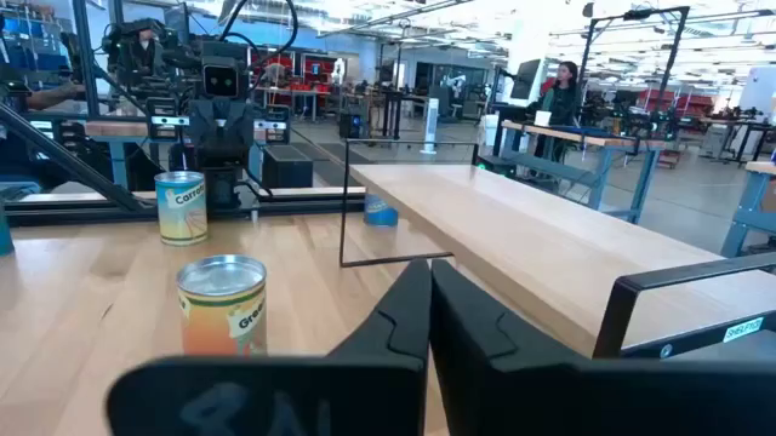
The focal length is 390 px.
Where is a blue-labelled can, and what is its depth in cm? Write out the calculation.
Position in the image: (182, 200)
Endpoints: (179, 172), (185, 245)
Apparent span = sqrt((185 - 179)**2 + (245 - 172)**2) = 73 px
Physical span ~ 11.0 cm
Depth = focal length * physical span / apparent span = 390 * 11.0 / 73 = 58.8 cm
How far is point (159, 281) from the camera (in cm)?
48.3
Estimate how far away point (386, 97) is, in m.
4.15
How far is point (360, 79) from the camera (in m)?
4.38
